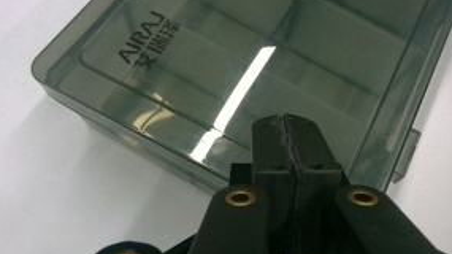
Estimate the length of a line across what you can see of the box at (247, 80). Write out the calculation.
Actual span ≈ 15.8 cm
Edges: (37, 80), (429, 80)
Span in the image = 429 − 37 = 392 px
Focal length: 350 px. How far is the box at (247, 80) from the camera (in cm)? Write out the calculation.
Distance = focal length × actual span ÷ span in the image = 350 × 15.8 ÷ 392 = 14.1 cm
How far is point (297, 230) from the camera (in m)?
0.09
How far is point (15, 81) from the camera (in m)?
0.17
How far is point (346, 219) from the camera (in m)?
0.07
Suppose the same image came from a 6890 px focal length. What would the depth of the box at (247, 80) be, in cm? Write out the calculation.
Distance = focal length × actual span ÷ span in the image = 6890 × 15.8 ÷ 392 = 277.7 cm
